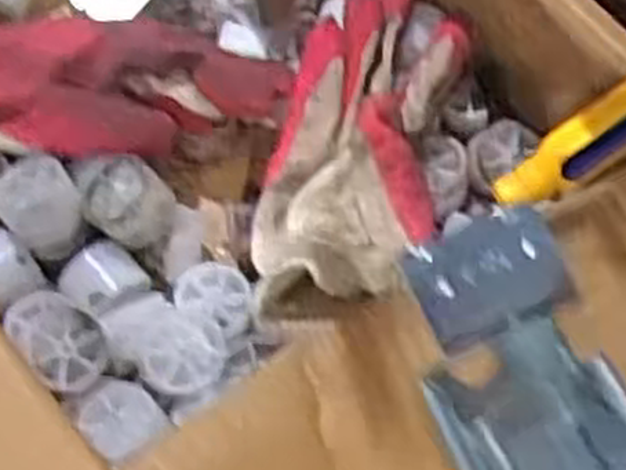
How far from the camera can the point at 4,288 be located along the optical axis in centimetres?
50.1

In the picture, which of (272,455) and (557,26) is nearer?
(272,455)

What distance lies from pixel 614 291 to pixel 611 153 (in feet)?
0.177

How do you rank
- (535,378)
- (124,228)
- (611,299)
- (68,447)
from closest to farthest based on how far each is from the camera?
(535,378), (68,447), (611,299), (124,228)

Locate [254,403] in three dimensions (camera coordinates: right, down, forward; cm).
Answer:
(-2.1, 6.1, 40.9)

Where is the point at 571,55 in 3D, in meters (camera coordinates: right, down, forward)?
(0.110, -0.076, 0.468)

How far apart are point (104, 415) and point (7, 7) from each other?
23.7cm

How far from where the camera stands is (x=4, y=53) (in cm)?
51.9

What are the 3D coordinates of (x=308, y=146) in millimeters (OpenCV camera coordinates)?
(-2, -42, 522)

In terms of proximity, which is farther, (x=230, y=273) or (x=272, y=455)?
(x=230, y=273)

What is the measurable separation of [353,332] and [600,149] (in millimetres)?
120

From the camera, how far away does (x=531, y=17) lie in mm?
488

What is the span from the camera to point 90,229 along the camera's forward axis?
504mm

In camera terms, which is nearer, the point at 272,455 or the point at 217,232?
the point at 272,455

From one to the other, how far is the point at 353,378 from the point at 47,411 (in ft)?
0.382

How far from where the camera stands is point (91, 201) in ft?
1.674

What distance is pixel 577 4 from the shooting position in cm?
45.8

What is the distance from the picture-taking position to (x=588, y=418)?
32.8cm

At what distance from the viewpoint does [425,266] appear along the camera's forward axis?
29.7 centimetres

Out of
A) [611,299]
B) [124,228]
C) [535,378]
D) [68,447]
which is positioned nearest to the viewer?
[535,378]

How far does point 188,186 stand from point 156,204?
2.05 inches

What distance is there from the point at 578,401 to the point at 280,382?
0.417ft

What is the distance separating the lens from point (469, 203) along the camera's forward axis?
54.2 cm
